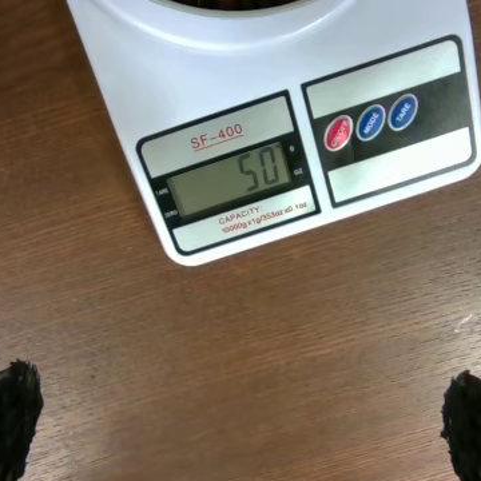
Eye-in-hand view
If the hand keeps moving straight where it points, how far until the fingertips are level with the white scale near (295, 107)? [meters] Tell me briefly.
About 0.12 m, forward only.

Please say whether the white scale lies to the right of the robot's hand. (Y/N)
Y

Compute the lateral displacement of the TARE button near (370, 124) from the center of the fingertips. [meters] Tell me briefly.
Roughly 0.05 m to the right.

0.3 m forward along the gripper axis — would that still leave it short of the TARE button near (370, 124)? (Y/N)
N

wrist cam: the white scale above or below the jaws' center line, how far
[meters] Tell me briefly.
Estimate: 0.04 m up.

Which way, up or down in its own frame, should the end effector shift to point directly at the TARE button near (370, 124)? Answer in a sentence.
Shift up.

